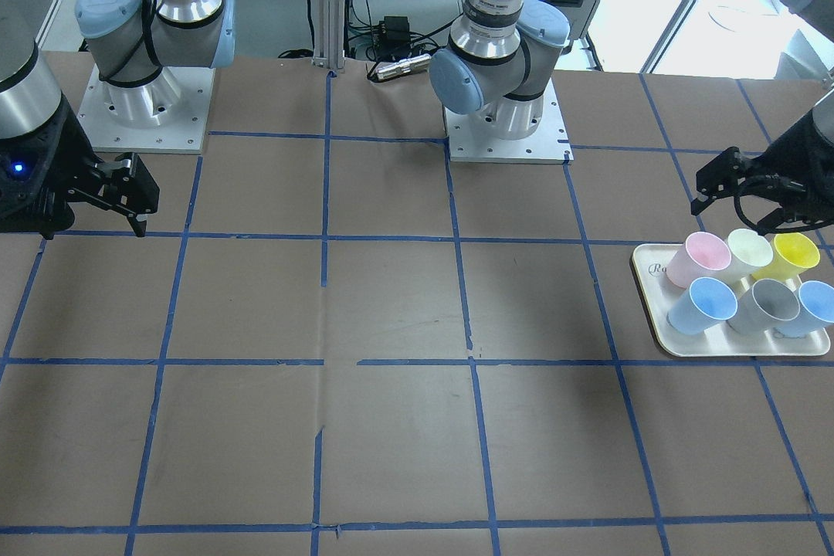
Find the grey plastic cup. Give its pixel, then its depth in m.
(767, 305), 0.886 m
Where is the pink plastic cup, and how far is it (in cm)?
(700, 255), 93.4 cm
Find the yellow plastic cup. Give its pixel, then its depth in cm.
(793, 255), 93.7 cm
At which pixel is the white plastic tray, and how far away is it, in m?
(652, 262), 0.976 m
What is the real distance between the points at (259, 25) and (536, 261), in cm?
186.8
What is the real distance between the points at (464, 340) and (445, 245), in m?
0.189
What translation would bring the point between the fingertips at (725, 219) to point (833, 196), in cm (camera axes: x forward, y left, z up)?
-17.8, 1.4, 0.2
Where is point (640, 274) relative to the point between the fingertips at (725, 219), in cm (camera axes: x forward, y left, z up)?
25.5, -2.0, -6.8
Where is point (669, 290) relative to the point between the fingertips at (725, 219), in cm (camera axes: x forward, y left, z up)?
24.7, -6.7, -9.6
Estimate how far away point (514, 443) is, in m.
0.801
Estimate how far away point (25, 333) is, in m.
0.853
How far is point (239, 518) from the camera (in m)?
0.735
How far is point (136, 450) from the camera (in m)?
0.773
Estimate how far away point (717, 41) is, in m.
2.691
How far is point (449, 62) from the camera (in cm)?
88.1
